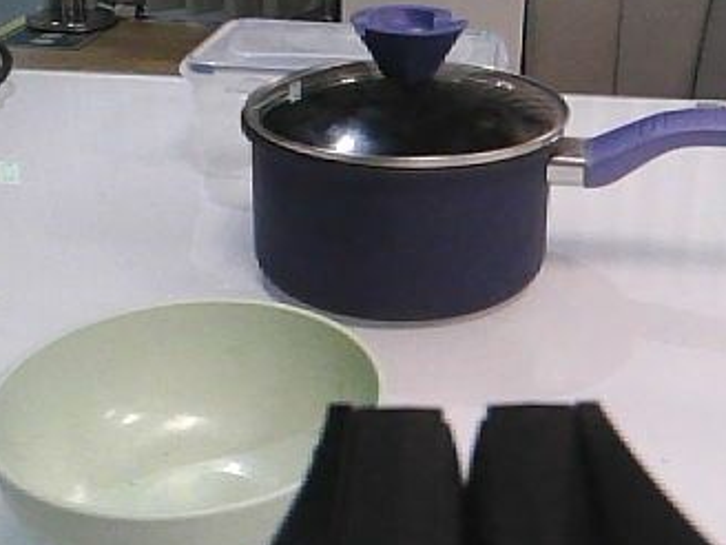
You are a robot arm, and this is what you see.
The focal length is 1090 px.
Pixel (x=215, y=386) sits 48 centimetres from the camera.
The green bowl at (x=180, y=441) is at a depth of 47 centimetres.
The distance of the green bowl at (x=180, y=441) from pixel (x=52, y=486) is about 6 centimetres.
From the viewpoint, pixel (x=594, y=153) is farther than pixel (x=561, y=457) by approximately 47 centimetres.
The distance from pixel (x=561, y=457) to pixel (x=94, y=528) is 27 centimetres.
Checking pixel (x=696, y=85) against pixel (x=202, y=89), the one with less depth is pixel (x=202, y=89).
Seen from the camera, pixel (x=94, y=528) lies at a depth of 35 centimetres.
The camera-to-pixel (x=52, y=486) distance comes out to 43 centimetres.
